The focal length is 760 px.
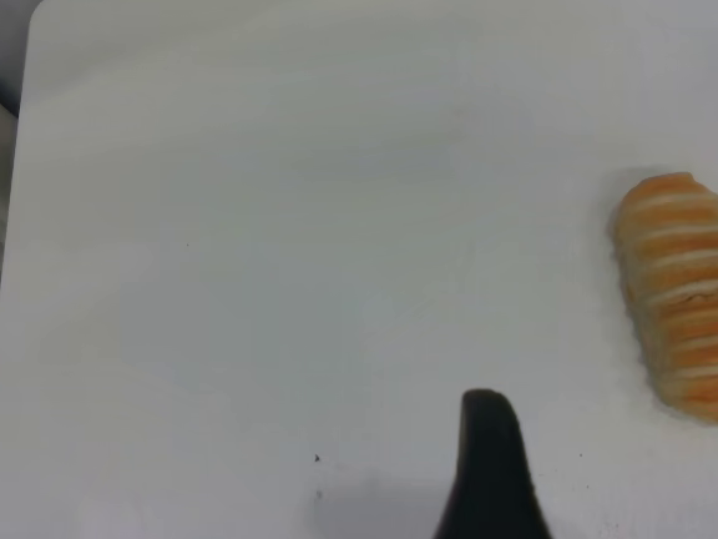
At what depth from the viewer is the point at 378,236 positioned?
1.688ft

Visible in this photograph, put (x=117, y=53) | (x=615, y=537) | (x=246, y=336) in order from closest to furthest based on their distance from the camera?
(x=615, y=537)
(x=246, y=336)
(x=117, y=53)

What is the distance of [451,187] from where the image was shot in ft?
1.711

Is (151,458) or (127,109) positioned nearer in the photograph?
(151,458)

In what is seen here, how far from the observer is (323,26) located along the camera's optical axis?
578mm

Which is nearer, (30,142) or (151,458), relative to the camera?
(151,458)

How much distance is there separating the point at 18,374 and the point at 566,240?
37.0 cm

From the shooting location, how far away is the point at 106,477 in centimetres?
47.7

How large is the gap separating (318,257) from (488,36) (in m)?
0.208

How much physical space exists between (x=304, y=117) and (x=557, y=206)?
189 millimetres

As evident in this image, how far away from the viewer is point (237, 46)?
1.901 ft

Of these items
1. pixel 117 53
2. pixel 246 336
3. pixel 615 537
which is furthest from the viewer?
pixel 117 53

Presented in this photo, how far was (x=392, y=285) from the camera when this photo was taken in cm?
50.1

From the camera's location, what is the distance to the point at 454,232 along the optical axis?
0.510 meters

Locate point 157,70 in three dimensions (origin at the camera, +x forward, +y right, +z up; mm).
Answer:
(579, -151, 150)

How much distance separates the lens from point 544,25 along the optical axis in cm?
55.8

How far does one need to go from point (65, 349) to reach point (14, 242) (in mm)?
92

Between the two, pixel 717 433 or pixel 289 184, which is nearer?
pixel 717 433

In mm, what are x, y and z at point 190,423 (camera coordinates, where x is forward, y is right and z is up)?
(483, -106, -97)

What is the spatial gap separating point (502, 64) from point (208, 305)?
0.269 m

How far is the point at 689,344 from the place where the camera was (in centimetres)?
42.7

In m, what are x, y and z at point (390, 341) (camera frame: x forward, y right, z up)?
(0.488, 0.020, -0.046)

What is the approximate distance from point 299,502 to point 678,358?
0.234 meters
